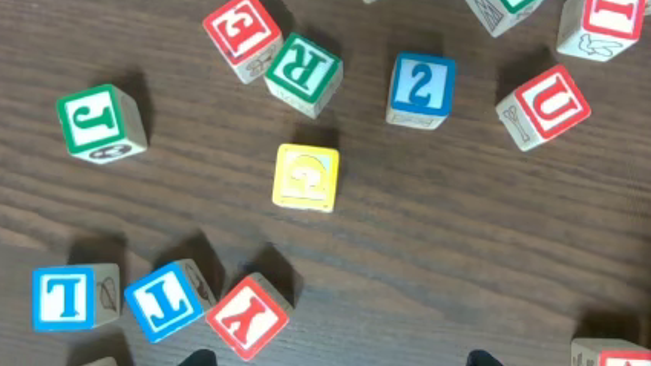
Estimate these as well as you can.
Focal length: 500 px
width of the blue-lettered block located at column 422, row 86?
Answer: 3.0 cm
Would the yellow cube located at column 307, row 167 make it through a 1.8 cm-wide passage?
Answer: no
